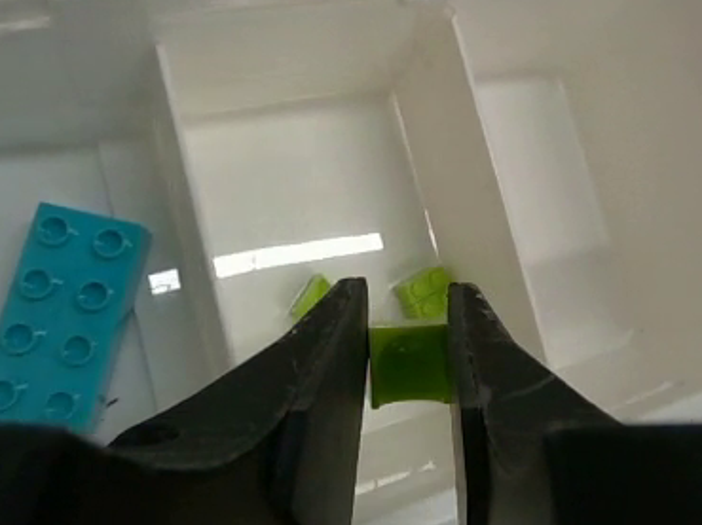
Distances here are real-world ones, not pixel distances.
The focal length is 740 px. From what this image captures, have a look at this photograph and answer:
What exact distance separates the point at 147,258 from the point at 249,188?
0.04 metres

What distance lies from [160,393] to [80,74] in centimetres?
10.3

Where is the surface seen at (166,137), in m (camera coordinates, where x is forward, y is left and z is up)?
(0.232, 0.055, 0.038)

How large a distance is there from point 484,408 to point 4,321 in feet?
0.61

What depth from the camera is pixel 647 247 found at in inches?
11.00

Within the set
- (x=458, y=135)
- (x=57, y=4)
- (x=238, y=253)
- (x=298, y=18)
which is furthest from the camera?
(x=238, y=253)

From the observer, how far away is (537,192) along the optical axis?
0.29 metres

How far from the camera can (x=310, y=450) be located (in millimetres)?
80

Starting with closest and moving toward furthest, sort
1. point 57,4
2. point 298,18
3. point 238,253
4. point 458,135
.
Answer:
point 57,4 < point 298,18 < point 458,135 < point 238,253

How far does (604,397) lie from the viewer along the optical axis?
231 mm

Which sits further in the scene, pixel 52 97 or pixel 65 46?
pixel 52 97

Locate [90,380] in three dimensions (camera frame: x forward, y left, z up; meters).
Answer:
(0.228, 0.075, -0.034)

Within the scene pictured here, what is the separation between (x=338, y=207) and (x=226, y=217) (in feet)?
0.13

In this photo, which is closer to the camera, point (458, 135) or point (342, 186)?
point (458, 135)

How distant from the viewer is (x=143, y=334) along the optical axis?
0.25 meters

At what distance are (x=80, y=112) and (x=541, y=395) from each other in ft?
0.64

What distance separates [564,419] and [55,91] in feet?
0.62

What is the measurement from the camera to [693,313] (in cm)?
26.3

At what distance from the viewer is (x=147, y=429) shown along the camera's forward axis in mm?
80

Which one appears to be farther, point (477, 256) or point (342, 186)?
point (342, 186)

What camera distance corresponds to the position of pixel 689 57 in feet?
0.79

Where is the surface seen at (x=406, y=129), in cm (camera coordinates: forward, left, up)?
(28.1, -2.2, 5.1)

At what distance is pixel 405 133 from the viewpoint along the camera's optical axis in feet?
0.93
